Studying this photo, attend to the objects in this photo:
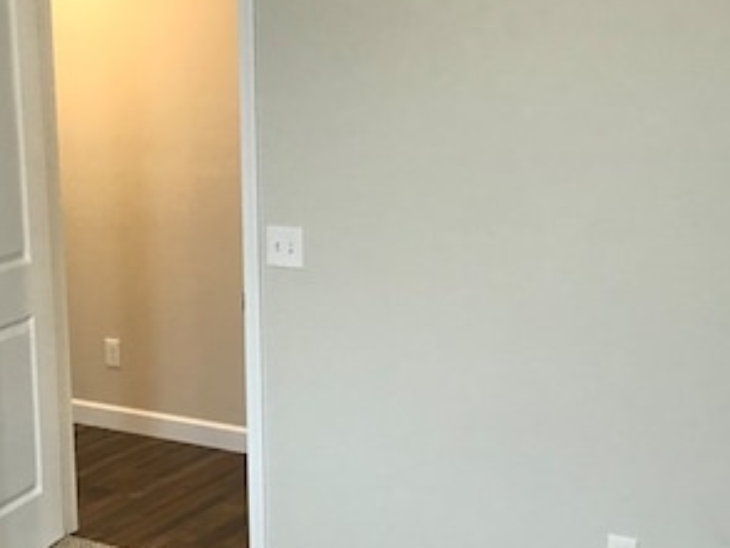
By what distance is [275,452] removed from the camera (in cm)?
341

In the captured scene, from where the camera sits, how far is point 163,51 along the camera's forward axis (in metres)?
4.54

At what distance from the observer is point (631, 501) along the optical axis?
296 cm

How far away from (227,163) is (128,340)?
92 cm

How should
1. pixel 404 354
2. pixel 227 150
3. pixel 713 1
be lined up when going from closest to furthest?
pixel 713 1 < pixel 404 354 < pixel 227 150

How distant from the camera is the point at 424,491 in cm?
321

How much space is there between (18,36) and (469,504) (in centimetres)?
182

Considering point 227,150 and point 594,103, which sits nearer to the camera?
point 594,103

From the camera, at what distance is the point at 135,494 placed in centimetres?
425

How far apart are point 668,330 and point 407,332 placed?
0.66 meters

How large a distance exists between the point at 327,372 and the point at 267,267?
1.09ft

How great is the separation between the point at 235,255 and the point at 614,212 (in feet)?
6.66

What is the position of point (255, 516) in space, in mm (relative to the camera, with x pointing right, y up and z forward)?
(-322, -715, 3467)

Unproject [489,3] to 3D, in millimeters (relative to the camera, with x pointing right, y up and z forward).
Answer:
(289, 638, 2901)

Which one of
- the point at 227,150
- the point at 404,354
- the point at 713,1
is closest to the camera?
the point at 713,1

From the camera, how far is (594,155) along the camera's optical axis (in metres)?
2.85

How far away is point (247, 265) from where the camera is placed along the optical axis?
333 centimetres

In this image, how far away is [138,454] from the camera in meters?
4.70

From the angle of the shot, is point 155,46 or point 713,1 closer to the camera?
point 713,1

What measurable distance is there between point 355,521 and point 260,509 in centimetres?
31

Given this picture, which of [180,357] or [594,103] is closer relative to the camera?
[594,103]

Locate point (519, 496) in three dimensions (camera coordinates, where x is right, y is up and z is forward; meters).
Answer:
(0.39, -0.57, 3.09)

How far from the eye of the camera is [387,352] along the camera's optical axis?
318 cm
